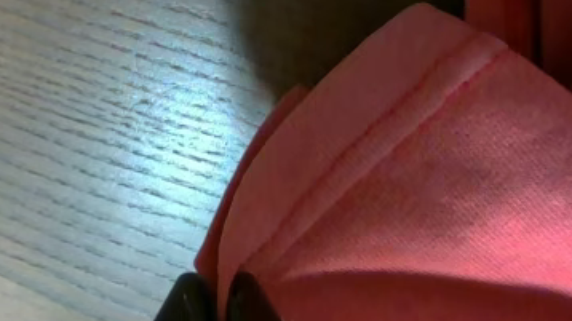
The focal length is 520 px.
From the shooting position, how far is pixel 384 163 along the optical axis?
9.1cm

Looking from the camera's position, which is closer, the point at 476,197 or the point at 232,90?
the point at 476,197

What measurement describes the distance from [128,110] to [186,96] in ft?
0.056

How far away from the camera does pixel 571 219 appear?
0.097 metres

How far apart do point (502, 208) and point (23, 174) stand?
0.127 metres

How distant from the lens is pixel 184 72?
133 mm

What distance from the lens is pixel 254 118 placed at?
138 mm

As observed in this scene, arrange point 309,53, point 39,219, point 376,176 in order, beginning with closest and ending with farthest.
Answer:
point 376,176 < point 309,53 < point 39,219

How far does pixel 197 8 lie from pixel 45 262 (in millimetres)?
96

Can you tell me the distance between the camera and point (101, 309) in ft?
0.548

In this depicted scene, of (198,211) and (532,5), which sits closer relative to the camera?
(532,5)

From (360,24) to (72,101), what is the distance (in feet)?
0.262

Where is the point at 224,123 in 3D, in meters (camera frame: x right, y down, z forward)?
(-0.017, -0.010, 0.139)

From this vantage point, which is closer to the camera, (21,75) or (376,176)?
(376,176)

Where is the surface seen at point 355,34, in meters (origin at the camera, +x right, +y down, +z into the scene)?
(0.017, -0.031, 0.129)

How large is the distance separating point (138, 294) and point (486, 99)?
0.395 ft

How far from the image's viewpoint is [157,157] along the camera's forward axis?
5.67 inches

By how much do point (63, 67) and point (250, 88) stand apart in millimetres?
52

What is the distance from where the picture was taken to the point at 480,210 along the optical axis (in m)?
0.096

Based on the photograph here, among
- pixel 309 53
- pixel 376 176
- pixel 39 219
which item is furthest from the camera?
pixel 39 219

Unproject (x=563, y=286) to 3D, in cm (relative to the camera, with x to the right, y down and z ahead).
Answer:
(5.0, 2.3, 10.5)

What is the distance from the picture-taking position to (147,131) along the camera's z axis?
5.54 inches

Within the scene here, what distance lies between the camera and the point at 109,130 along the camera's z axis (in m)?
0.141
